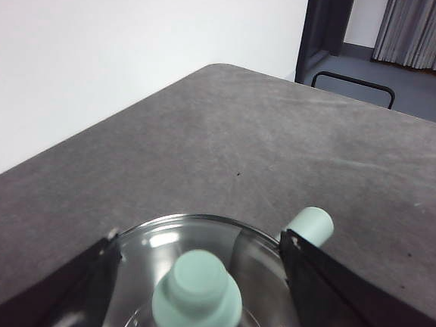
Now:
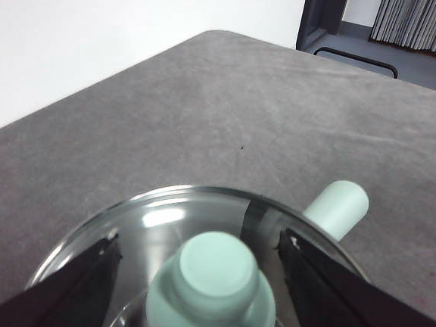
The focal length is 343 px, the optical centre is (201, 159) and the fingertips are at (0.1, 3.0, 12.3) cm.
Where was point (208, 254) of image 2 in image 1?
[193, 265]
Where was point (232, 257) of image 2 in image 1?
[210, 267]
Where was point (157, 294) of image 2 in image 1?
[158, 295]
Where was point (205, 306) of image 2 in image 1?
[190, 301]
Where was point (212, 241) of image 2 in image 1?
[197, 256]
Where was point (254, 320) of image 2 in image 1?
[226, 311]
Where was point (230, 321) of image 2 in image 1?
[208, 311]
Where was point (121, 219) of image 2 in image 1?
[133, 242]
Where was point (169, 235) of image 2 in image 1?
[171, 253]
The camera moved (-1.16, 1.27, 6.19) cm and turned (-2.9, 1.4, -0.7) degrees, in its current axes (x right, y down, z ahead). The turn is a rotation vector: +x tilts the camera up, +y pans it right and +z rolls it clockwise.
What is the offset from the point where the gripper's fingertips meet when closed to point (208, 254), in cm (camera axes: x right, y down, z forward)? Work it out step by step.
Same point in image 1: (193, 265)
Lens distortion: small
Corrected for the turn = (193, 265) rotated by (2.9, -1.4, 0.7) degrees = (184, 246)
Shift in x = 184 − 208 = -24 px
Pixels from centre = 184 − 201 = -17 px
Depth = (focal length × move right − pixels from centre × move ahead) / shift = (343 × (-1.16) − (-17) × 6.19) / (-24) = (-397.88 − (-105.23)) / (-24) = -292.65 / (-24) = 12.2 cm
Right of the camera = (x − centre x) × depth / focal length = (208 − 201) × 12.2 / 343 = 0.2 cm
Down from the camera = (y − centre y) × depth / focal length = (254 − 159) × 12.2 / 343 = 3.4 cm
Offset = (right, down, depth) − fingertips = (0.2, 3.4, 12.2) − (0.1, 3.0, 12.3) = (0.1, 0.4, -0.1) cm
Between the fingers? yes
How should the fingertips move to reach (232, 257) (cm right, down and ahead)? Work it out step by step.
Same point in image 1: (210, 267)
Lens distortion: small
Corrected for the turn = (210, 267) rotated by (2.9, -1.4, 0.7) degrees = (200, 248)
Shift in x = 200 − 232 = -32 px
Pixels from centre = 200 − 201 = -1 px
Depth = (focal length × move right − pixels from centre × move ahead) / shift = (343 × (-1.16) − (-1) × 6.19) / (-32) = (-397.88 − (-6.19)) / (-32) = -391.69 / (-32) = 12.2 cm
Right of the camera = (x − centre x) × depth / focal length = (232 − 201) × 12.2 / 343 = 1.1 cm
Down from the camera = (y − centre y) × depth / focal length = (257 − 159) × 12.2 / 343 = 3.5 cm
Offset = (right, down, depth) − fingertips = (1.1, 3.5, 12.2) − (0.1, 3.0, 12.3) = (1.0, 0.5, -0.1) cm
Between the fingers? yes
